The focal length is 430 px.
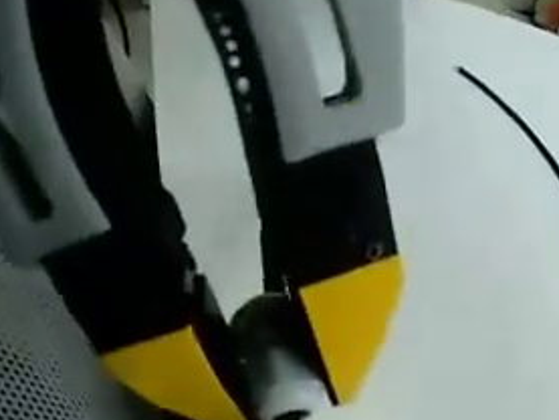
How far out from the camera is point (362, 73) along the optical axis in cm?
6.4

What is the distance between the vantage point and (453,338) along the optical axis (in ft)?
0.741

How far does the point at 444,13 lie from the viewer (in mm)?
507

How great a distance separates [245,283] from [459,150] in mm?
216

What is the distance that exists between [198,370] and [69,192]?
0.139 ft

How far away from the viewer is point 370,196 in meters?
0.072

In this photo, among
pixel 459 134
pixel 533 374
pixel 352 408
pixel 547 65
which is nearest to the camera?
pixel 352 408

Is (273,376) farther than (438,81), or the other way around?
(438,81)

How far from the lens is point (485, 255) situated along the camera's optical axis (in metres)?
0.269

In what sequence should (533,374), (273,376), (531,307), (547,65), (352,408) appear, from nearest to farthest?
(273,376), (352,408), (533,374), (531,307), (547,65)

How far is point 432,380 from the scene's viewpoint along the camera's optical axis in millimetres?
208

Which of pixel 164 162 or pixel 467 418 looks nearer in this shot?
pixel 467 418

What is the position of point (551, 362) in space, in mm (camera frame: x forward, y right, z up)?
(229, 183, -94)

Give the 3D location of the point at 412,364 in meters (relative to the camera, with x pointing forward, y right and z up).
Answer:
(0.212, 0.073, -0.082)

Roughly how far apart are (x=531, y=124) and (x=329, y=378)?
1.364ft

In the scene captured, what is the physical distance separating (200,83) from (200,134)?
0.185ft

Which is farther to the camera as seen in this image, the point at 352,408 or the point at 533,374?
the point at 533,374

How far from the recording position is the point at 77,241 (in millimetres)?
67

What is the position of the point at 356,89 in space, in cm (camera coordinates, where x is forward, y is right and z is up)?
(6.6, 1.2, 1.9)

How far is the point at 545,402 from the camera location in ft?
0.690

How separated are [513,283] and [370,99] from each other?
0.251 metres

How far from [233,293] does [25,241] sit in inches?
6.25

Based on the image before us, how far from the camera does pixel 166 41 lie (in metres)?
0.340
